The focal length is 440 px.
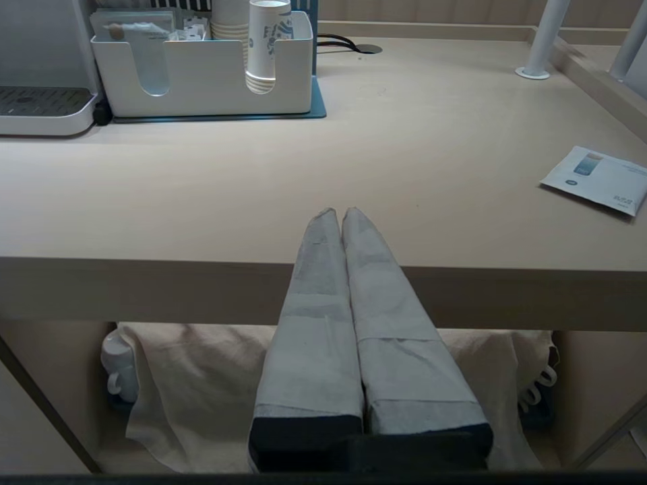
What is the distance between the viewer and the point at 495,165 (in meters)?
0.55

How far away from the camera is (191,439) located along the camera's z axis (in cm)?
74.2

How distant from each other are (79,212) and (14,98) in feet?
0.88

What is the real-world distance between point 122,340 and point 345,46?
2.215ft

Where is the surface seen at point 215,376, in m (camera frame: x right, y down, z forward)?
(-0.181, 0.223, 0.718)

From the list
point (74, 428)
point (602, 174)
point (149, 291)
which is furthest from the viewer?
point (74, 428)

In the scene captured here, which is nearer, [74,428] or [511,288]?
[511,288]

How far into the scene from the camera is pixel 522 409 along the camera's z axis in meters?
0.80

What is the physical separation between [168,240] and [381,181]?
0.797 feet

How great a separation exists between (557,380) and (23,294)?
2.623 ft

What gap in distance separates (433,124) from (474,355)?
1.185 ft

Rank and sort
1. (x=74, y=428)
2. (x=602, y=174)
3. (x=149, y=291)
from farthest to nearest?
(x=74, y=428)
(x=602, y=174)
(x=149, y=291)

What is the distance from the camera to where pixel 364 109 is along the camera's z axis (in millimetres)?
652

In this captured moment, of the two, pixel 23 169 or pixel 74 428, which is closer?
pixel 23 169

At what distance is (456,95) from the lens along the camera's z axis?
70.4cm

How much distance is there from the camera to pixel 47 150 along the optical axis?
1.726ft

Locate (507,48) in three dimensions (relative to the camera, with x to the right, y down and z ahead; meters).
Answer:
(0.358, -0.381, 0.882)

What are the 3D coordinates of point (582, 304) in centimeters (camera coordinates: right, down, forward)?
(25.6, 6.2, 44.6)

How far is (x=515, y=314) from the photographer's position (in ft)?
1.49

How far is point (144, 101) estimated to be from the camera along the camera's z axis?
0.58m

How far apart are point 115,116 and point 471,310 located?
0.52 metres

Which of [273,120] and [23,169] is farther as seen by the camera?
[273,120]

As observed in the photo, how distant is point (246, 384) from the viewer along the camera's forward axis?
72.3 cm
